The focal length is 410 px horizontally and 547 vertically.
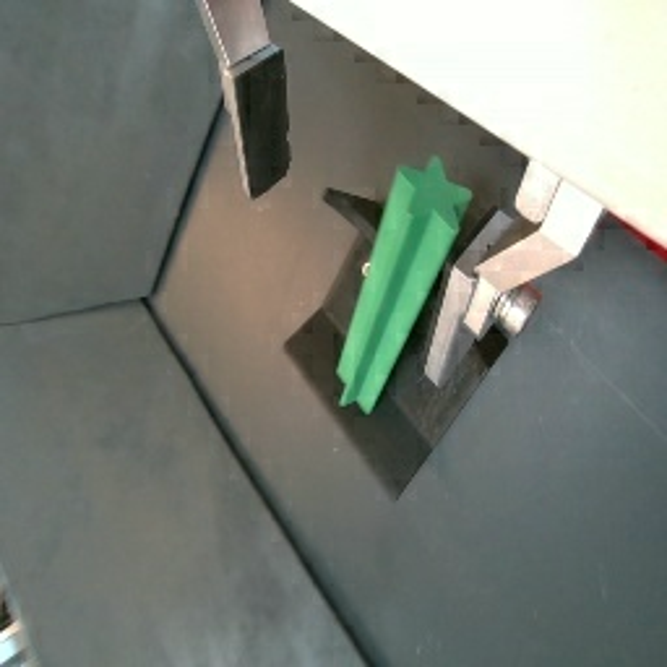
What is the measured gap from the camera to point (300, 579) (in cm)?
35.5

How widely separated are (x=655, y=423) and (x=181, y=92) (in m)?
0.40

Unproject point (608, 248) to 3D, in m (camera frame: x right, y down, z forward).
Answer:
(0.163, -0.037, 0.233)

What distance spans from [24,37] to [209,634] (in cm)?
40.3

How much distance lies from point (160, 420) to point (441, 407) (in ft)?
0.90

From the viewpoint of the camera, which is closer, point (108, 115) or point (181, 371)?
point (108, 115)

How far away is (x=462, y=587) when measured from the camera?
29.6 centimetres

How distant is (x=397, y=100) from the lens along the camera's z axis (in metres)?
0.29

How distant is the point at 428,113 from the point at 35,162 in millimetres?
354

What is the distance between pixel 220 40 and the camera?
133mm

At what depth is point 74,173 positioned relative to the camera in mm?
381

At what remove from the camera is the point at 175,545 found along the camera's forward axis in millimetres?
364

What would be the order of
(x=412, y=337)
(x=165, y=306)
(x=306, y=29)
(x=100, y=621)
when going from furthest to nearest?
(x=165, y=306) > (x=100, y=621) > (x=306, y=29) > (x=412, y=337)

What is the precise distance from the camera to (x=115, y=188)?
0.39 metres

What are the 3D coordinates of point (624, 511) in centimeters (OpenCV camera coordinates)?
(17.8, 8.0, 24.1)

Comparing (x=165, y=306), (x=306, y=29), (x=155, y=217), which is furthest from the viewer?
(x=165, y=306)

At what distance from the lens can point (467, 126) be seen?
266 millimetres

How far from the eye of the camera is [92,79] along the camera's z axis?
349 millimetres

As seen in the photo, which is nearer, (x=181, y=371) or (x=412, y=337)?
(x=412, y=337)

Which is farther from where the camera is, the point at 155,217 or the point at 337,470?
the point at 155,217

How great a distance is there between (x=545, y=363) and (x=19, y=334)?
50.7 cm

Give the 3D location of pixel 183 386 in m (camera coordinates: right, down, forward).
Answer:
(-0.146, 0.041, 0.416)

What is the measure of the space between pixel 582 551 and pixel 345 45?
1.013 ft
